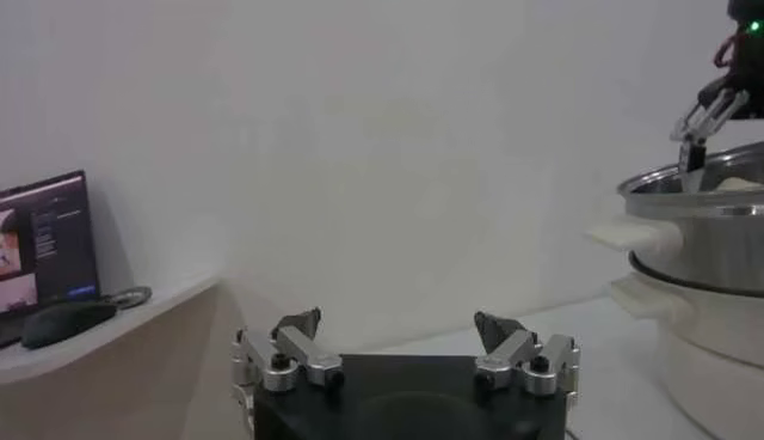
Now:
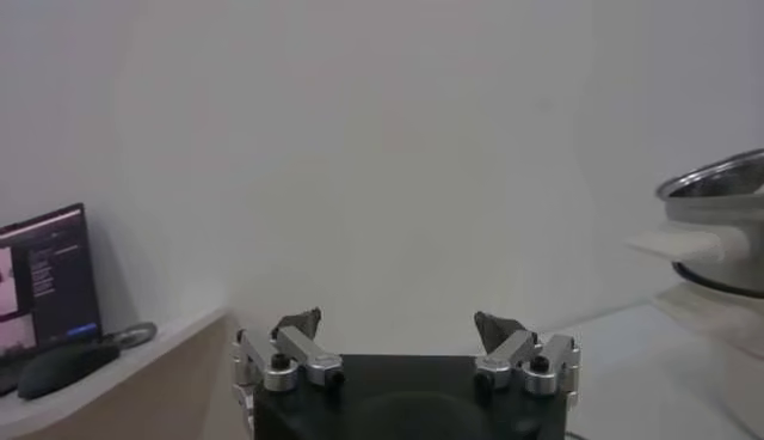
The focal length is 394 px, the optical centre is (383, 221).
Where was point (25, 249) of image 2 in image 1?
[28, 212]
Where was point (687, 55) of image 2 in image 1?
[673, 55]
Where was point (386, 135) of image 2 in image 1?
[377, 119]
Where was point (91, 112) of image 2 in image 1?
[93, 82]
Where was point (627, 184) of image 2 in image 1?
[606, 178]
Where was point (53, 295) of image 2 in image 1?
[54, 257]
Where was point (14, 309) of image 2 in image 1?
[17, 268]
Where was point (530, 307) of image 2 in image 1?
[507, 291]
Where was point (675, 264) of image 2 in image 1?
[630, 255]
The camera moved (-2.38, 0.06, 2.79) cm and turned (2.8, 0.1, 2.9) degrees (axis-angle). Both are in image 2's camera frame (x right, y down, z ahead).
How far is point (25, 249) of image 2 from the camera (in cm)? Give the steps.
In image 1: (28, 212)
Lens distortion: small
Without the rotation = (28, 212) rotated by (-2.8, -0.1, -2.9) degrees = (27, 249)
Shift in x = 27 - 25 = 2 px, too small to triangulate
Estimated depth ≈ 72.6 cm
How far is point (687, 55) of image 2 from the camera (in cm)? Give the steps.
In image 1: (673, 55)
Lens distortion: small
Without the rotation = (673, 55) rotated by (-2.8, -0.1, -2.9) degrees = (658, 63)
Shift in x = 658 - 687 = -29 px
Pixels from centre = 658 - 383 = 275 px
Depth = (focal length × move right - pixels from centre × move ahead) / shift = (394 × (-2.38) - 275 × 2.79) / (-29) = (-937.72 - 767.25) / (-29) = -1704.97 / (-29) = 58.8 cm
